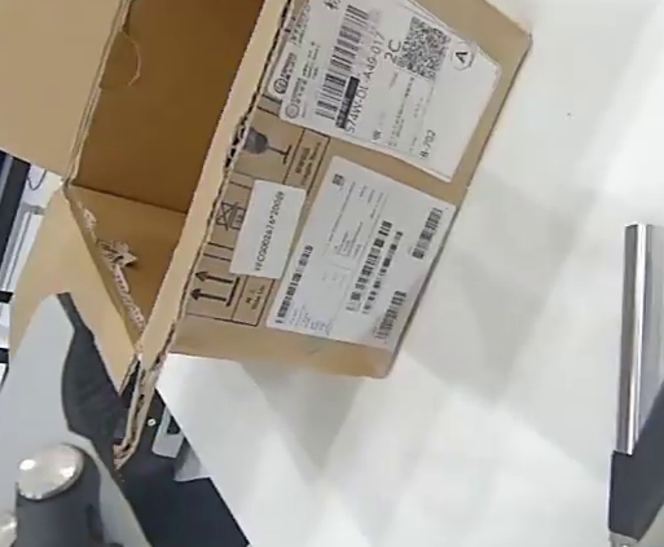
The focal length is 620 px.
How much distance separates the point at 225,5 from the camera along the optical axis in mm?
580

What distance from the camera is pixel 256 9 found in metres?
0.593

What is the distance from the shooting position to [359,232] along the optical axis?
1.184ft

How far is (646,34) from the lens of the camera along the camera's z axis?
0.960ft

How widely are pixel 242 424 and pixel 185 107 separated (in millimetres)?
291

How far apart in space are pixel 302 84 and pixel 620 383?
0.206m

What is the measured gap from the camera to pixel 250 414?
550mm

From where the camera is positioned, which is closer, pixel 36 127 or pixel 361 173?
pixel 361 173

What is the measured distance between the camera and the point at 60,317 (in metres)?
0.109

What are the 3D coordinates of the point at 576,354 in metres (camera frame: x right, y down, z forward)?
(0.117, 0.044, 0.300)

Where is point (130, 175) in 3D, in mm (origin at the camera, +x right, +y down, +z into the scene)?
(-187, -84, 596)

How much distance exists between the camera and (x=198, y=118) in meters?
0.606

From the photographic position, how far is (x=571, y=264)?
0.311m

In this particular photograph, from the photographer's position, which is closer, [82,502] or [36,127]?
[82,502]

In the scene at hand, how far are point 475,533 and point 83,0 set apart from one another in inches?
20.25

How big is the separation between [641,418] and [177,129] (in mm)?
481

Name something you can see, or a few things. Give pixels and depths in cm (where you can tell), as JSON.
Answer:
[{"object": "rod", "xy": [636, 323], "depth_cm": 26.2}, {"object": "box", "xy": [228, 95]}]
